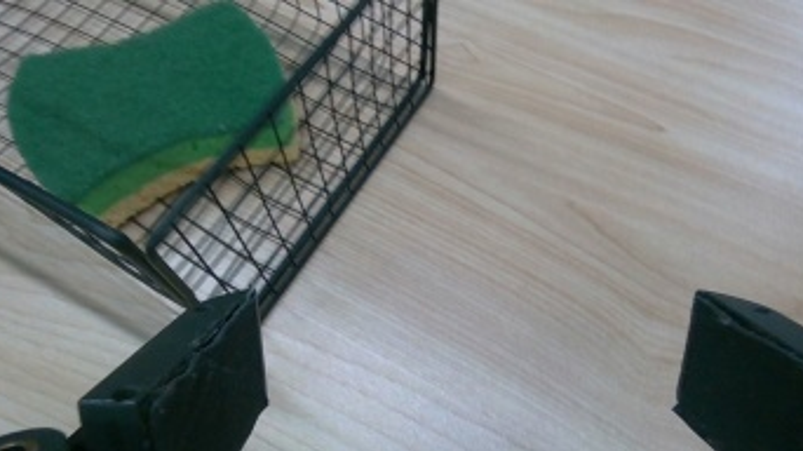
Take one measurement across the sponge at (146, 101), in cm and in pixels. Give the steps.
Actual size ≈ 6.5 cm
Edges: (128, 39), (173, 192)
Size in the image = sqrt((173 - 128)^2 + (192 - 39)^2) = 159 px
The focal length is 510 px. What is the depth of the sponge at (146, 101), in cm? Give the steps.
Depth = focal length * actual size / size in the image = 510 * 6.5 / 159 = 20.8 cm
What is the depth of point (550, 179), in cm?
21.5
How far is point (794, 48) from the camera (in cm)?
25.1
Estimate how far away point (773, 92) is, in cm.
23.9
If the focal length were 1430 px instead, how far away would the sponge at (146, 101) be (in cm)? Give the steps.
Depth = focal length * actual size / size in the image = 1430 * 6.5 / 159 = 58.5 cm
